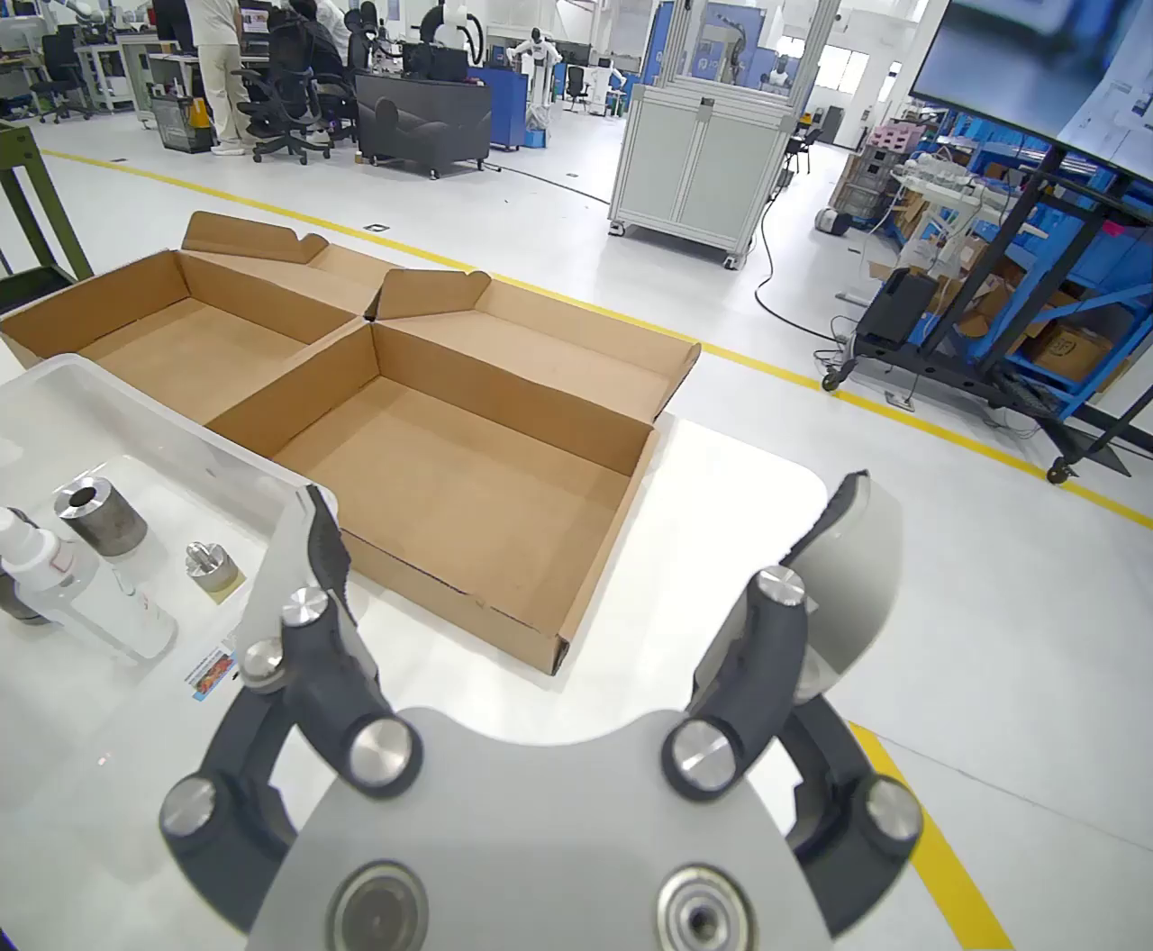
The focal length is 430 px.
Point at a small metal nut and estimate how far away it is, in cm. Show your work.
Location: (213, 566)
Endpoints: (192, 543), (225, 587)
Apparent span = sqrt((225 - 192)^2 + (587 - 543)^2) = 55 px
Physical span: about 3.8 cm
Depth = focal length * physical span / apparent span = 430 * 3.8 / 55 = 29.7 cm
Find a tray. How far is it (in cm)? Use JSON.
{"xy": [135, 407], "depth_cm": 30.9}
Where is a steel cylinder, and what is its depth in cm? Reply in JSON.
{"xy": [98, 519], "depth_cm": 29.3}
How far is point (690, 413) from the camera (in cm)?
160.3
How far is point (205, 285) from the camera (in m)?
0.53
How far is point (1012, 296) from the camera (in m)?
1.76
